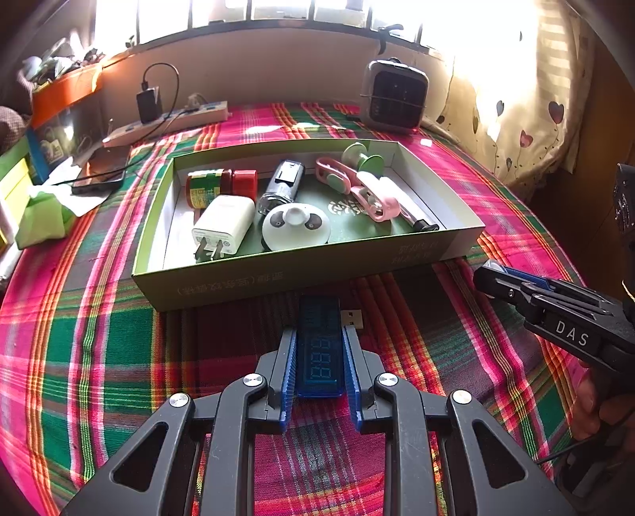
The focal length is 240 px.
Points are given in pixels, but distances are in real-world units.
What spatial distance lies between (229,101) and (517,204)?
0.616 m

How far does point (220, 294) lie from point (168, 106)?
567 millimetres

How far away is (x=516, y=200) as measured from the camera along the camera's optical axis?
0.292m

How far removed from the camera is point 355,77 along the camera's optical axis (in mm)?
447

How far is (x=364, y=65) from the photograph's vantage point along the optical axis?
425mm

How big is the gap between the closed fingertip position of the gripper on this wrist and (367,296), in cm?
4.1

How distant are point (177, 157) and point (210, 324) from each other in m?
0.163

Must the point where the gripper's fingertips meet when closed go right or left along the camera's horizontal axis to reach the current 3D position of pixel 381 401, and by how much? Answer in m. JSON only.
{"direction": "right", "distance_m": 0.021}

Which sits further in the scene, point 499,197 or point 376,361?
point 499,197

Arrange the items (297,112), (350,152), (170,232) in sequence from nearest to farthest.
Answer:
(170,232)
(350,152)
(297,112)

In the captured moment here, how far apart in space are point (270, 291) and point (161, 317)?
0.070 metres

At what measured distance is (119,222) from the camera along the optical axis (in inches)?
6.86

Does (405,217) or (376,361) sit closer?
(376,361)

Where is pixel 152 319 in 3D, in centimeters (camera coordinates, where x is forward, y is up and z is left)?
(12.3, -3.0, 10.0)

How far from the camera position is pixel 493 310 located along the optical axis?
151 mm

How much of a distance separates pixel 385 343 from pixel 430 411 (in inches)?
2.72

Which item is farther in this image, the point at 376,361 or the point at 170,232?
the point at 170,232

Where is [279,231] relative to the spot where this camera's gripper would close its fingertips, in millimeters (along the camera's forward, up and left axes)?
(24, 59, 24)

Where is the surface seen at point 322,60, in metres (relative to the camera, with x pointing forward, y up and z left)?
(0.407, 0.480, -0.012)

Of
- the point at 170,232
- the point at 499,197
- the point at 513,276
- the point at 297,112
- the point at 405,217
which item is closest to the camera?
the point at 513,276

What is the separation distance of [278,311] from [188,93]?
0.575 meters

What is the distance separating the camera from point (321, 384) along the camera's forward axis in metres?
0.103

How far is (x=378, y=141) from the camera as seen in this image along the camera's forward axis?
235 millimetres

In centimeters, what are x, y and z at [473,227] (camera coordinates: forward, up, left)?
(15.4, 3.2, -11.7)

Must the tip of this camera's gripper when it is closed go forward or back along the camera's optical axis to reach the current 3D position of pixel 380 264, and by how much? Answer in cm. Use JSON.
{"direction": "forward", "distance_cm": 2.0}

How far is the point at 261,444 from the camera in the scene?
0.298 ft

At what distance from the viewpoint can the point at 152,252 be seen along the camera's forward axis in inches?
5.03
